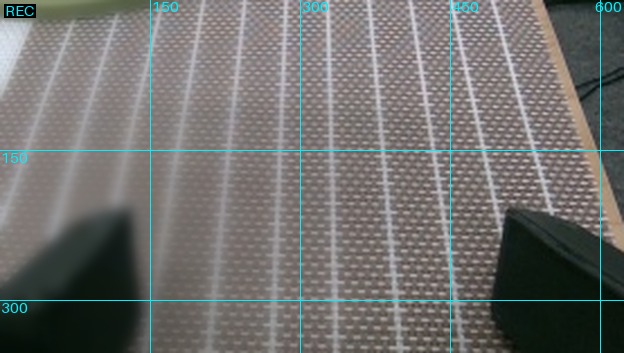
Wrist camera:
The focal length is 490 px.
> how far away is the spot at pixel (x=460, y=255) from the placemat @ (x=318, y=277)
3.2 centimetres
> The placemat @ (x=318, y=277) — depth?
10.5 centimetres
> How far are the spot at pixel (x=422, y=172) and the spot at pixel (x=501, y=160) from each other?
2.1 centimetres
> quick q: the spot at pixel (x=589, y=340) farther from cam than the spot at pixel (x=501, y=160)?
nope
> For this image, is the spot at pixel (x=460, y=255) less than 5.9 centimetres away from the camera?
nope
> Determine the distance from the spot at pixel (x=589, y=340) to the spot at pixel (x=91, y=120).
11.7 centimetres
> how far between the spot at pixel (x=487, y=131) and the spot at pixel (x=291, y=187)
5.4 centimetres
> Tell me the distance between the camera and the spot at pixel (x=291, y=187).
11.8 centimetres
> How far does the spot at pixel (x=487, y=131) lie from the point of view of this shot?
13.1 centimetres
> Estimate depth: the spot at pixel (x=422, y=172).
12.2 centimetres
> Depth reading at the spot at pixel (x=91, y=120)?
12.5 centimetres
